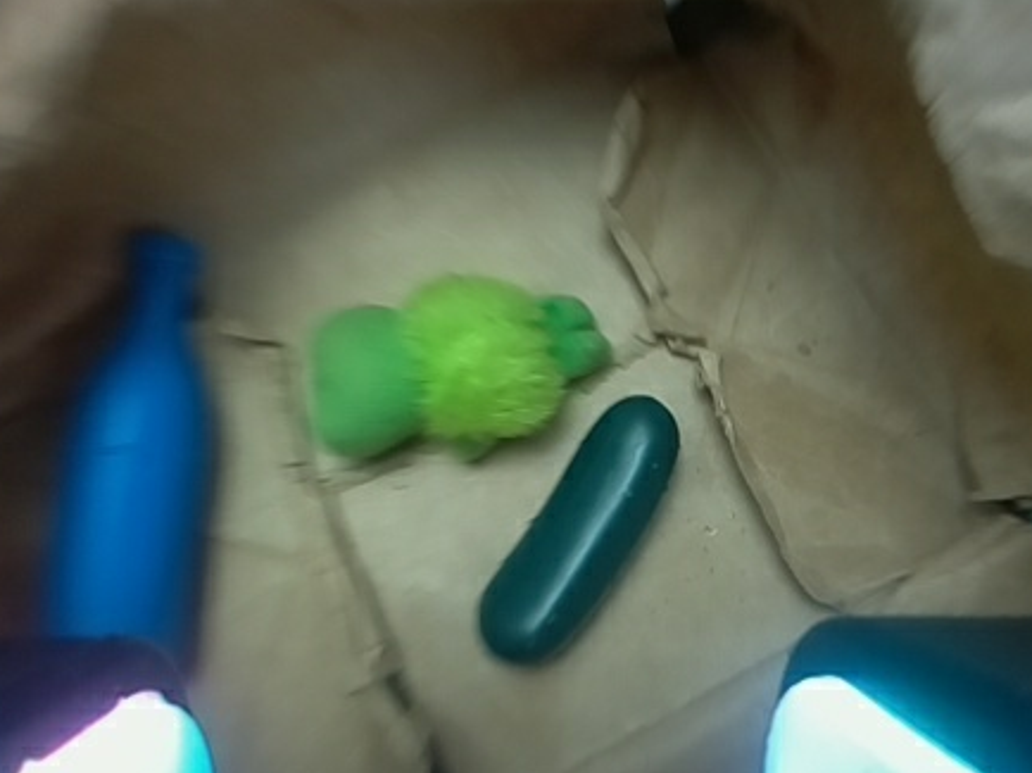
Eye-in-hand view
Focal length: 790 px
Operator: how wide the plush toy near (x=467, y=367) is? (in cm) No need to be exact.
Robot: 4
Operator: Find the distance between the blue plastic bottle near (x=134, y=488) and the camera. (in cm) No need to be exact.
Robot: 18
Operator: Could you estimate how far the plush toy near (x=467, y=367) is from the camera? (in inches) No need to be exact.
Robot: 7
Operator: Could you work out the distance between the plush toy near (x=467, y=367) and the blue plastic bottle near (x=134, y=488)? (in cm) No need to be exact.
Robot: 8
